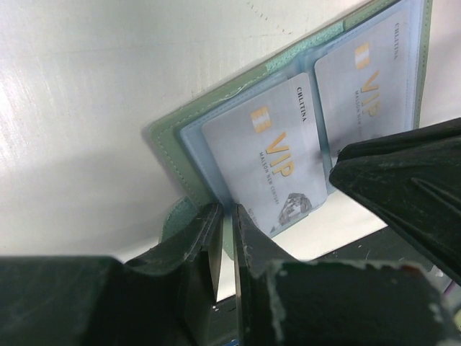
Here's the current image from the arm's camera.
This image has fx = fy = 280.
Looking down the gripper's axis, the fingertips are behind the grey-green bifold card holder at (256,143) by 15 mm.
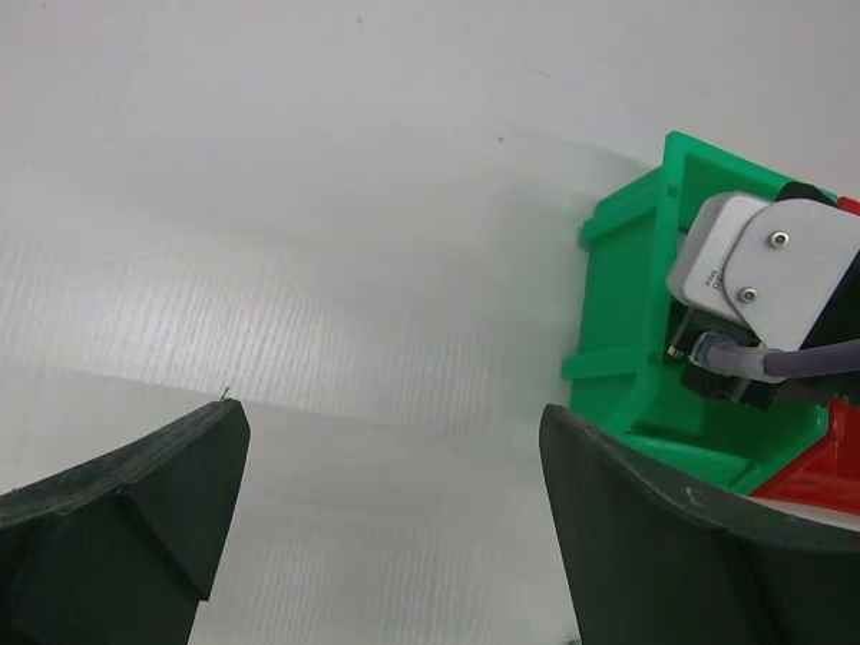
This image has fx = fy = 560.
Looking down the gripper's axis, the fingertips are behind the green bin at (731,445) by 89 mm.
